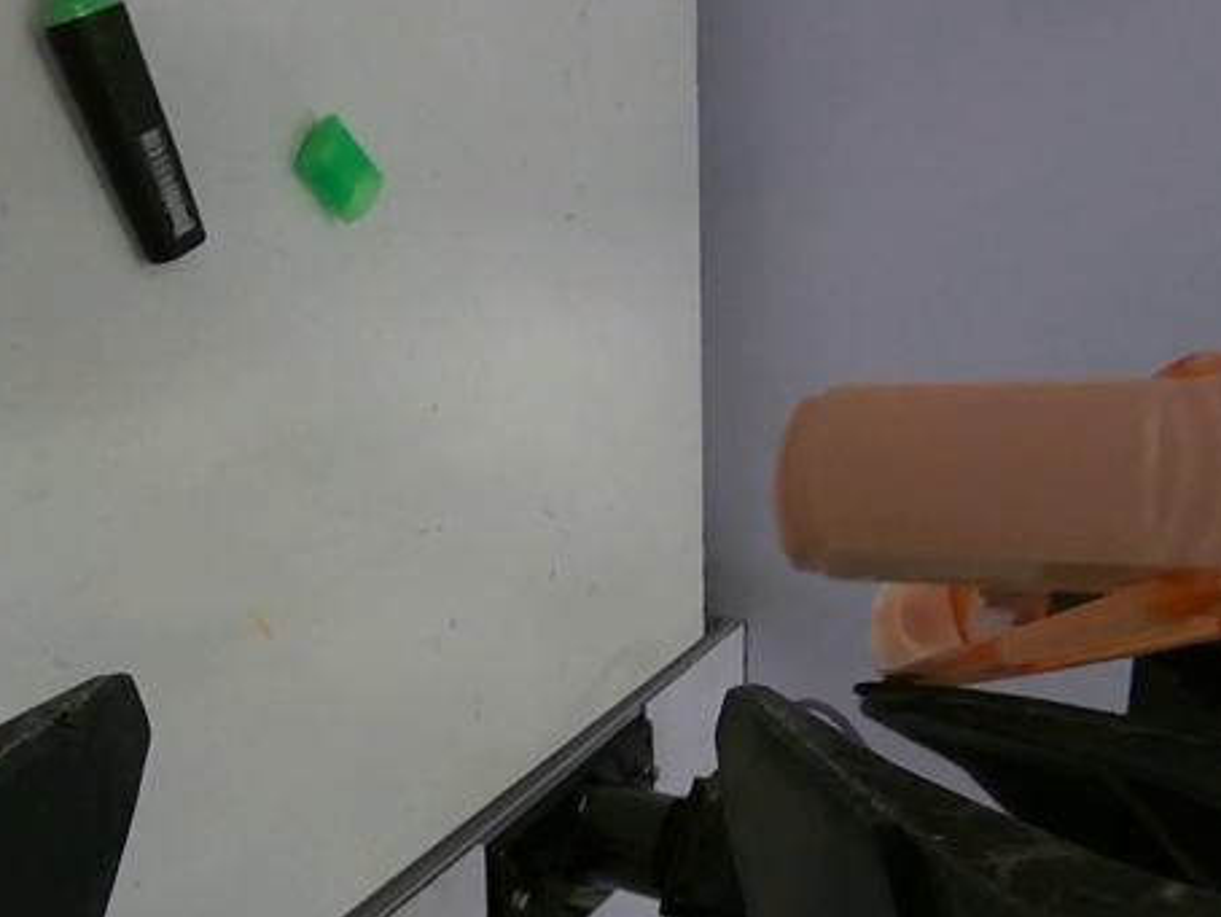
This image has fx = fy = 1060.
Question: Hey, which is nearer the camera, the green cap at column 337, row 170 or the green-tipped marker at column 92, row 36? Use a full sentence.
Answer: The green cap at column 337, row 170 and the green-tipped marker at column 92, row 36 differ in depth, and the closer of them is the green-tipped marker.

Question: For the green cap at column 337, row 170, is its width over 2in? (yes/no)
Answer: no

